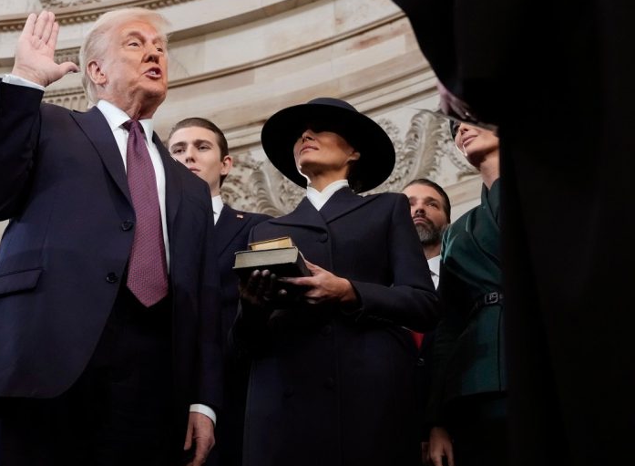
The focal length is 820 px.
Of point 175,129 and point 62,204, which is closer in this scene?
point 62,204

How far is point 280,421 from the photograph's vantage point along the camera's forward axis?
2149 millimetres

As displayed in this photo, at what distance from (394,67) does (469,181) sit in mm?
1081

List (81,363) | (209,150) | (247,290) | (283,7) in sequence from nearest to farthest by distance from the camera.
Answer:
(81,363)
(247,290)
(209,150)
(283,7)

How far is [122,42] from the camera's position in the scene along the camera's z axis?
2.44 meters

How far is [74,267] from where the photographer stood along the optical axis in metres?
1.87

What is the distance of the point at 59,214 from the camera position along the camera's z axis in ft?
6.41

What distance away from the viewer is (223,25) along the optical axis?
22.0 feet

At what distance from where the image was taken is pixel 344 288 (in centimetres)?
213

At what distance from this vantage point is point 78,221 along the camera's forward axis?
6.41ft

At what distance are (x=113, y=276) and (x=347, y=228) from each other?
2.63ft

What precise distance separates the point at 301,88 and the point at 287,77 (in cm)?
20

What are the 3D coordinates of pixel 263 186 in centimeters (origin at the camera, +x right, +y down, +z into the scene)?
(-38, -33, 588)

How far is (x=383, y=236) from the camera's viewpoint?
8.03ft

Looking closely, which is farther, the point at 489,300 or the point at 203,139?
the point at 203,139

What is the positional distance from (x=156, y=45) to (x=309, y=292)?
944 millimetres

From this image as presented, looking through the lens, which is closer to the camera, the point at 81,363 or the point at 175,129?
the point at 81,363

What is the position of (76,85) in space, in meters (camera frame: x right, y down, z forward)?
(-2.00, -1.22, 6.83)

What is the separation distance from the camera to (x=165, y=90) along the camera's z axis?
2.44 m

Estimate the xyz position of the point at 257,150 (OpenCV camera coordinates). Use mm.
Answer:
(-435, -601, 5949)

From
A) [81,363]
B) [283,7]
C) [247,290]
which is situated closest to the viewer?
[81,363]

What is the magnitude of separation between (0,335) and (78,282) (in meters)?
0.20

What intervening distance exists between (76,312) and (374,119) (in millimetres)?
3888
